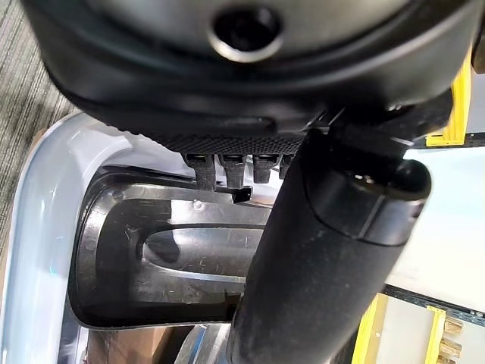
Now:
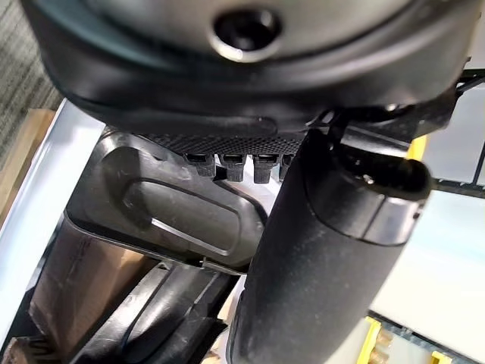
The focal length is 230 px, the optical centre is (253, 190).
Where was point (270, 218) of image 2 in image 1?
on the gripper
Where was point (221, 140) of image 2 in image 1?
on the gripper
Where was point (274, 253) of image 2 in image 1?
on the gripper
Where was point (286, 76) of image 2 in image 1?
moved
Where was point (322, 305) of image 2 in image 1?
moved
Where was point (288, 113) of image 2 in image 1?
on the gripper
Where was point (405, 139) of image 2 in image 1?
on the gripper
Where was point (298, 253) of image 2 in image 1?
on the gripper
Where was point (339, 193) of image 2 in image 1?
on the gripper
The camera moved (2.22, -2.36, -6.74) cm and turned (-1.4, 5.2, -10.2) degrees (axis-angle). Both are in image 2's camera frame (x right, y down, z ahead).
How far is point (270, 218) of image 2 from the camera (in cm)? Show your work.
Same point in image 1: it moves with the camera, so can't triangulate
Estimated depth ≈ 8.2 cm
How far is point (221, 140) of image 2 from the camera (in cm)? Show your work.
Same point in image 1: it moves with the camera, so can't triangulate
Estimated depth ≈ 8.9 cm
